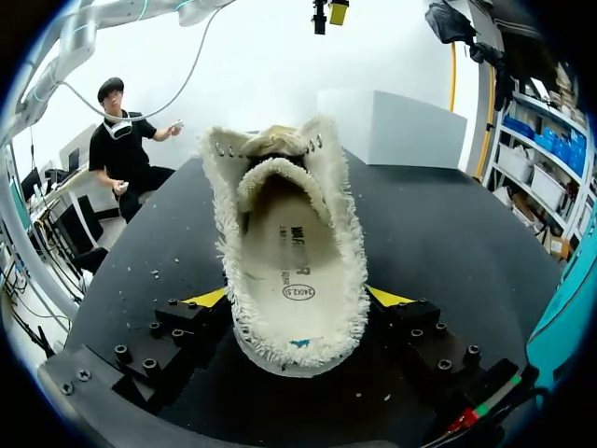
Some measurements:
the insole at column 295, row 253 camera range (centimetres) = 13
the point at column 164, row 161 depth from viewpoint (centimetres) = 135
the point at column 279, row 76 depth from viewpoint (centimetres) = 111
more distant: the point at column 230, row 170 or the point at column 225, row 310 = point at column 230, row 170
